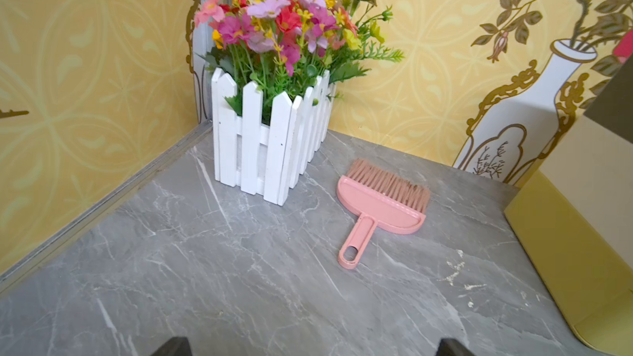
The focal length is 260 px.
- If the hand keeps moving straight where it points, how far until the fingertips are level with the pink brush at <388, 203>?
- 9.7 in
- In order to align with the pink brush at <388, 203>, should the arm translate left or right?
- right
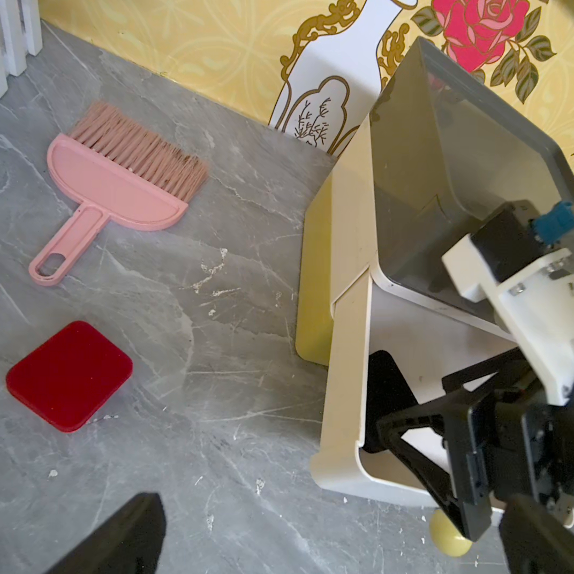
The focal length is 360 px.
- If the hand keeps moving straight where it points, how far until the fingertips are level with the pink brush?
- 11.9 in
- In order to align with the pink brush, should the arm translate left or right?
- left
